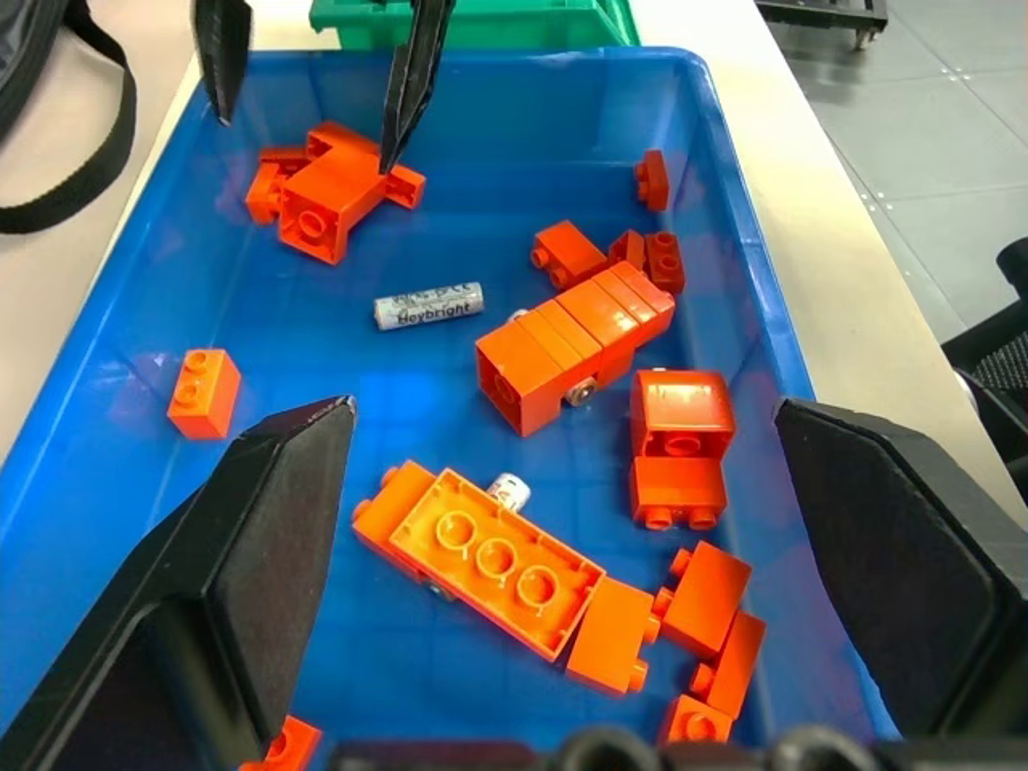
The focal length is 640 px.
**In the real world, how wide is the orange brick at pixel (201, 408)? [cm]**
about 2.1 cm

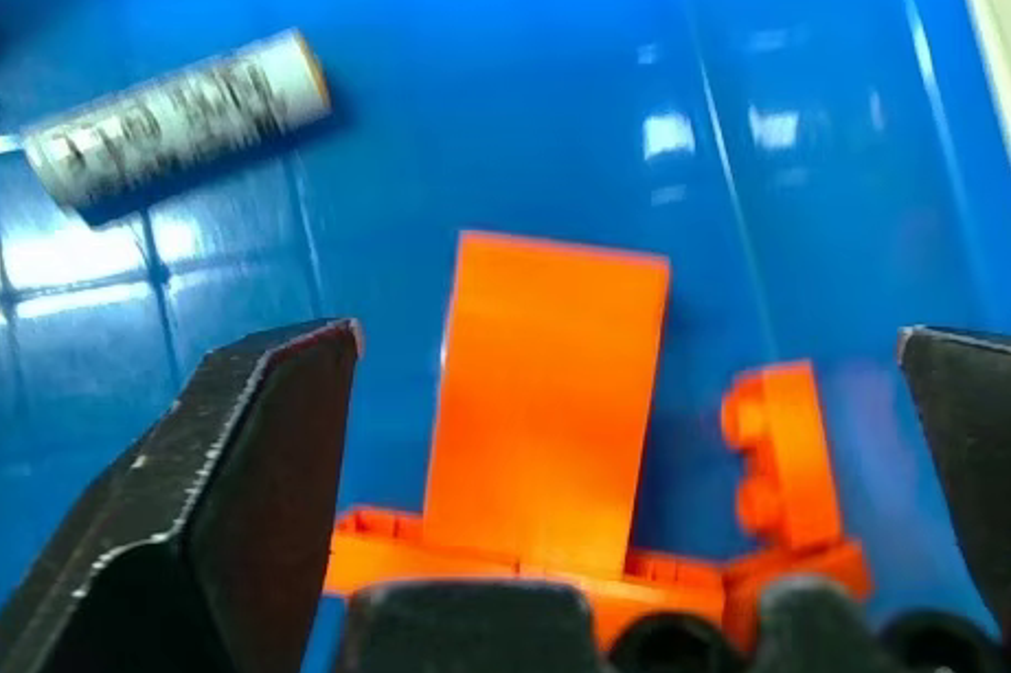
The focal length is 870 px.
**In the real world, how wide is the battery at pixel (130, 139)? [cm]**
about 1.5 cm

